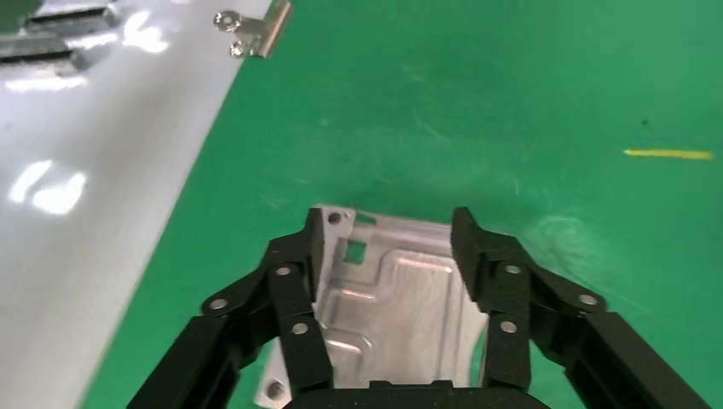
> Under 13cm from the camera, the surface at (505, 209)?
No.
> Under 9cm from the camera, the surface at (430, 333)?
No.
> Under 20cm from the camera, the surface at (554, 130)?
No.
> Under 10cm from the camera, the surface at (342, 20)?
No.
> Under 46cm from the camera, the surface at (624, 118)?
Yes.
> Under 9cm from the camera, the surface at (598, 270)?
No.
